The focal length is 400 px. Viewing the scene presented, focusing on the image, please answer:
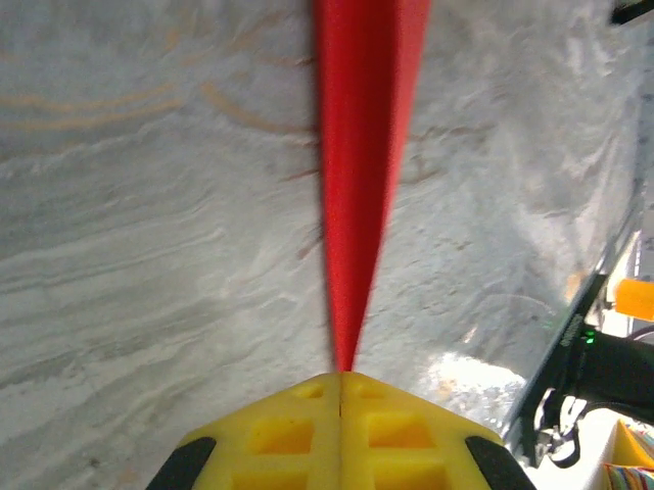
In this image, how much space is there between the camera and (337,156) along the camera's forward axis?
4.61 inches

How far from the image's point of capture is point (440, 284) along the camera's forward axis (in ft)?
0.574

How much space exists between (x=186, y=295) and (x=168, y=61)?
0.050 m

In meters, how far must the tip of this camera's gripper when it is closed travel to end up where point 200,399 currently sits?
0.034

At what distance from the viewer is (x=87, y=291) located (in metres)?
0.077

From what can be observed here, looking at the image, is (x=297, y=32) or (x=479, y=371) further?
(x=479, y=371)

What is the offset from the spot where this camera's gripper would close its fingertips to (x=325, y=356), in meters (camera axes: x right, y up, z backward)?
(-0.003, -0.001, -0.036)

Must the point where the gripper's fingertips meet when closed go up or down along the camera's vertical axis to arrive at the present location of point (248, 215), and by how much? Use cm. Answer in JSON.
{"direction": "up", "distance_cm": 4.2}

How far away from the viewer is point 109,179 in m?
0.077

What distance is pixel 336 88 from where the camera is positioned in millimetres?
113

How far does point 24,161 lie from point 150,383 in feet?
0.169

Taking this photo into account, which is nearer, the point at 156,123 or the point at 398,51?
the point at 156,123

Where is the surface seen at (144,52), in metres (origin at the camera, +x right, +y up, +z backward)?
(-0.037, 0.038, -0.078)

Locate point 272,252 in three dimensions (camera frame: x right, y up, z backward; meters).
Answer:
(-0.016, -0.002, -0.108)

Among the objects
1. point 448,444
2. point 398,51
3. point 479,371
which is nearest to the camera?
point 448,444

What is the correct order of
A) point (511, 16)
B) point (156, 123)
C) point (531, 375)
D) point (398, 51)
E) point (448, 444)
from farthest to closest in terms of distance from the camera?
point (531, 375), point (511, 16), point (398, 51), point (156, 123), point (448, 444)

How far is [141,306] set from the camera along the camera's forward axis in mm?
85

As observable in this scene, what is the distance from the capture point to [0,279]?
0.067 meters

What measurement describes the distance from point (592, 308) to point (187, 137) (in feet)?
1.308

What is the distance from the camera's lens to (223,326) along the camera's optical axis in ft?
0.329

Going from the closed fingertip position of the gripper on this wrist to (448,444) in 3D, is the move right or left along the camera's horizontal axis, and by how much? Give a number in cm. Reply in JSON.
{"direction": "right", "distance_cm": 1.7}

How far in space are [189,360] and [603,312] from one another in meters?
0.443

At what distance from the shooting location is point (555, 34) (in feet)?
0.739

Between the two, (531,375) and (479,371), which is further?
(531,375)

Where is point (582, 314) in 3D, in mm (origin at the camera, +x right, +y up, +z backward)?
(226, -62, -358)

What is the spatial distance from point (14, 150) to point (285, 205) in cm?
5.9

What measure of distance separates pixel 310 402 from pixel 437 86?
125 millimetres
